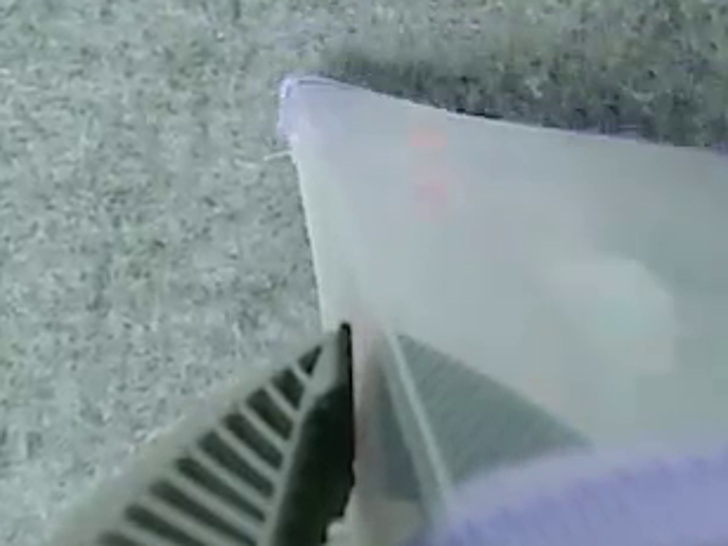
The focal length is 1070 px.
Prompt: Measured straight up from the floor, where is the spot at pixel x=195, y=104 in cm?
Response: 0.0 centimetres

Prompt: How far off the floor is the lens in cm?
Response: 29.0 centimetres

